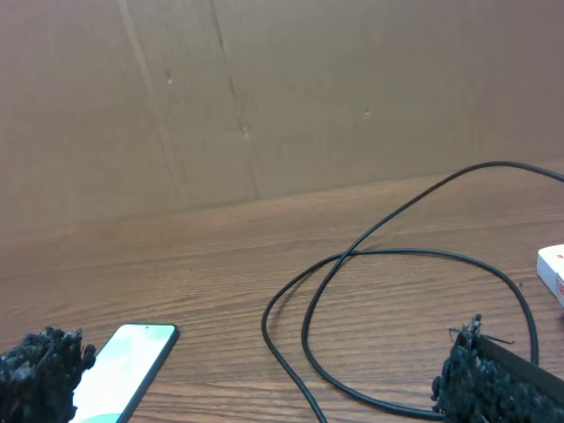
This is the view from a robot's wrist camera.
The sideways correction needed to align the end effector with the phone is 13.2 cm to the left.
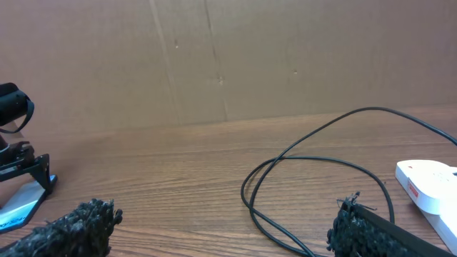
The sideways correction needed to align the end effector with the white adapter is 24.0 cm to the right.
